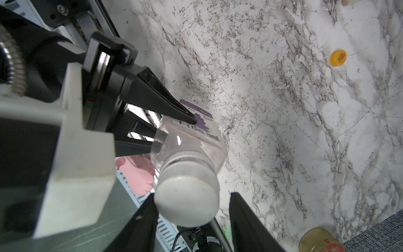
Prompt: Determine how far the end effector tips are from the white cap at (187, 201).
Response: 0.015 m.

